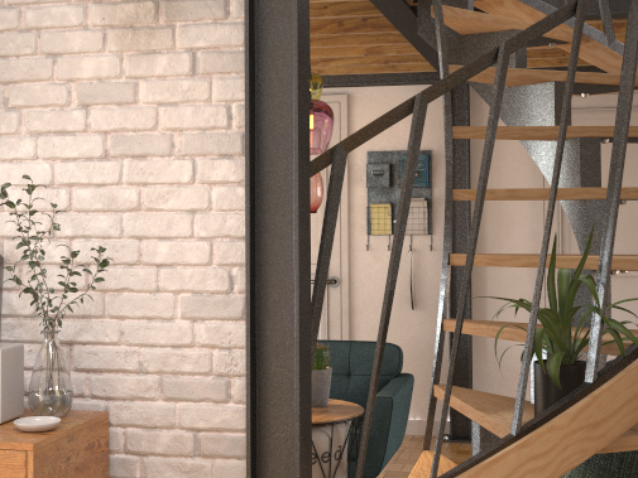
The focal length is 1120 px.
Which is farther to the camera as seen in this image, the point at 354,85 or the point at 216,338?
the point at 354,85

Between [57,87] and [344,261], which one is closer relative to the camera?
[57,87]

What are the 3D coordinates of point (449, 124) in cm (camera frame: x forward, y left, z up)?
(403, -47, 41)

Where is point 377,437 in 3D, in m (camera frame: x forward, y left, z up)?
(5.57, -0.28, -0.97)

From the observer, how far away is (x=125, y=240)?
2.97 metres

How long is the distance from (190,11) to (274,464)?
46.9 inches

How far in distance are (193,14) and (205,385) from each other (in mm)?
974

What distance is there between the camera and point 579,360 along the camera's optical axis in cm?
358

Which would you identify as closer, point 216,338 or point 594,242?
point 216,338

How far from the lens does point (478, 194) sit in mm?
2966

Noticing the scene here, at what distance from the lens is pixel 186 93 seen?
2927mm

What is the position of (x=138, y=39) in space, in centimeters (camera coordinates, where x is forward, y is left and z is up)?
(295, 48, 53)

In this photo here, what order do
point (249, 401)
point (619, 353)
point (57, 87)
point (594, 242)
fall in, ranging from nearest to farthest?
point (249, 401) < point (57, 87) < point (619, 353) < point (594, 242)

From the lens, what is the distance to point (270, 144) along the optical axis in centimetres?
284

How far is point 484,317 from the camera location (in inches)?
294

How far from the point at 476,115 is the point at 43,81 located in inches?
189

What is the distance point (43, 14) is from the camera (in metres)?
3.01

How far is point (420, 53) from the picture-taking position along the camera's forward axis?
6233 millimetres

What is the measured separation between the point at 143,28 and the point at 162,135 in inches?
11.5

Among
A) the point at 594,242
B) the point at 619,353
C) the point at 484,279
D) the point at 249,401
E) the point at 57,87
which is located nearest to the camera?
the point at 249,401

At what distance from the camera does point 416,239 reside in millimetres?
7562

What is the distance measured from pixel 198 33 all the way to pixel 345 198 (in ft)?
15.6

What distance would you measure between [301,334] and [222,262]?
0.97 feet
